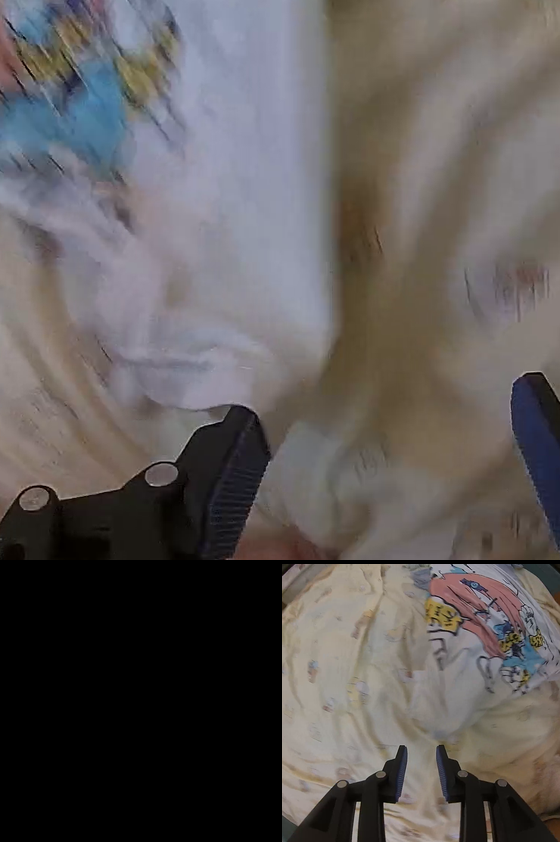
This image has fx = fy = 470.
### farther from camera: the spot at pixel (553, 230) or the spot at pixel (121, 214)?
spot at pixel (121, 214)

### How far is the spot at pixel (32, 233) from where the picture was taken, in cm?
27.6

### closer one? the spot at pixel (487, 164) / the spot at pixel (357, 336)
spot at pixel (487, 164)

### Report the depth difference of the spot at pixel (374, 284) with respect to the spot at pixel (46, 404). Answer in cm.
-9.9

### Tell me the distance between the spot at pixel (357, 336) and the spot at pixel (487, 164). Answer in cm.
7.9

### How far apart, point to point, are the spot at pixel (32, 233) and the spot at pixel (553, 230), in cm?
29.1

